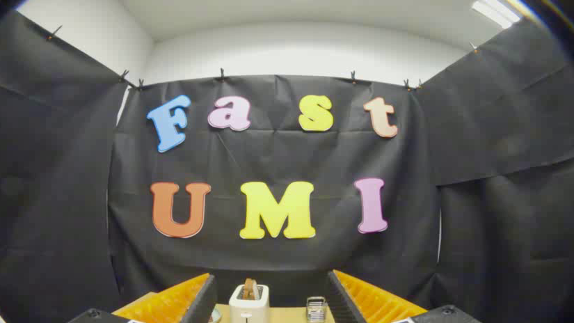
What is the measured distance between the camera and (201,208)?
3.337ft

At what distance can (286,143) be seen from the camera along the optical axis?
46.44 inches

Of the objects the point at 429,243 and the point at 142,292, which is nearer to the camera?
the point at 142,292

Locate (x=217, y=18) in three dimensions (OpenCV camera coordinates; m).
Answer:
(-0.585, -1.534, 1.619)

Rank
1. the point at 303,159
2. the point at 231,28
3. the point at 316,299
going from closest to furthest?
the point at 316,299 → the point at 303,159 → the point at 231,28

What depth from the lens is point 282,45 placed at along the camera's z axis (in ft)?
5.22

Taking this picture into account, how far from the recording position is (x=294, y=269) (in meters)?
0.92

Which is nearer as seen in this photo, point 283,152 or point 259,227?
point 259,227

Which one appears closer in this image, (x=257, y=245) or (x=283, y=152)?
(x=257, y=245)

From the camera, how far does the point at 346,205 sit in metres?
1.05

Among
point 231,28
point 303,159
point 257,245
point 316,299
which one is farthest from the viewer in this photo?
point 231,28

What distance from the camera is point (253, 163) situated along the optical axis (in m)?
1.13

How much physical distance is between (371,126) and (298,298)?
3.643 feet

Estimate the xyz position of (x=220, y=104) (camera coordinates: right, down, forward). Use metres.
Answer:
(-0.383, -0.395, 1.264)

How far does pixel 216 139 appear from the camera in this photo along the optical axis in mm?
1173

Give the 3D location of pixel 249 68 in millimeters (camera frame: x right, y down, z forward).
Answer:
(-248, -756, 1469)

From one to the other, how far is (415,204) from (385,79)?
1007 mm

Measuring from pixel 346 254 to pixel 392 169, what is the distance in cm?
56.0

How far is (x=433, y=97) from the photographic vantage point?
1.19 metres

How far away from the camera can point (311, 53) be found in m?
1.55

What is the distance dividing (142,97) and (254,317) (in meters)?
1.57

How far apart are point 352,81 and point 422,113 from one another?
0.52 m

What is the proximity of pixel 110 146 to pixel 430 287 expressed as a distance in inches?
82.35
